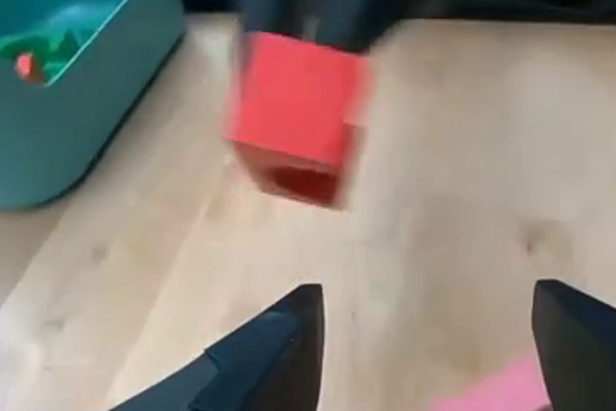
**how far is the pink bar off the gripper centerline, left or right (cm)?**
right: 4.8 cm

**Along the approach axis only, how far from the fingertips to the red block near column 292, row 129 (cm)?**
approximately 3.3 cm

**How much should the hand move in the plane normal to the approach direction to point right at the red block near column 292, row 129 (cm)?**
left: 3.0 cm and up: 3.1 cm

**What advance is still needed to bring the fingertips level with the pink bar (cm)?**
approximately 11.1 cm

